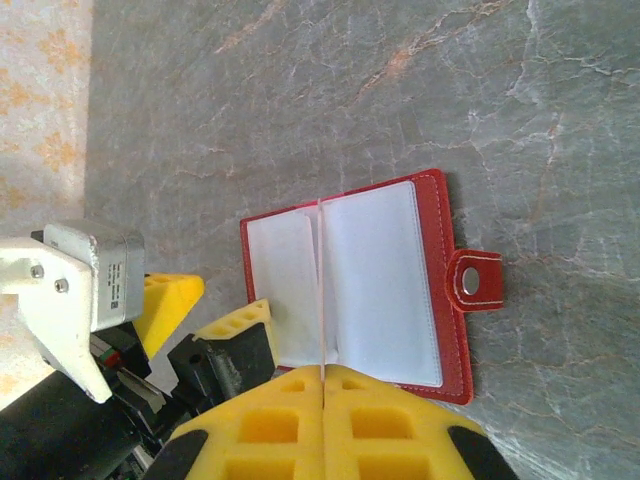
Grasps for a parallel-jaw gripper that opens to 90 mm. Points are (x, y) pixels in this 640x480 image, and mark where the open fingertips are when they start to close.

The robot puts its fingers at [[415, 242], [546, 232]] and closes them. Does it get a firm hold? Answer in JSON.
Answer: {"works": false, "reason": "slips"}

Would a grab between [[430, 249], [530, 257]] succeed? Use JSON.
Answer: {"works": true}

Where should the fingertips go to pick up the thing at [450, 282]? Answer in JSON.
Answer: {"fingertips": [[435, 278], [520, 280]]}

